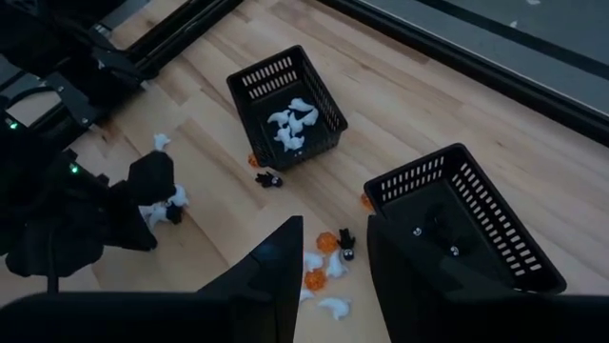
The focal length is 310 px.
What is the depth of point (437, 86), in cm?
41.9
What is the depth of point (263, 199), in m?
0.40
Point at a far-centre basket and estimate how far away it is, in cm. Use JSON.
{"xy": [282, 79], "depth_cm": 45.4}
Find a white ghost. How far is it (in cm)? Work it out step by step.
Position in the image: (339, 305)
Edges: (321, 307), (350, 310)
Apparent size = sqrt((350 - 321)^2 + (310 - 307)^2) = 29 px
Real size: about 3.0 cm
Distance from the camera = focal length * real size / apparent size = 310 * 3.0 / 29 = 32.1 cm
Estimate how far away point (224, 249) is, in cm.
37.9
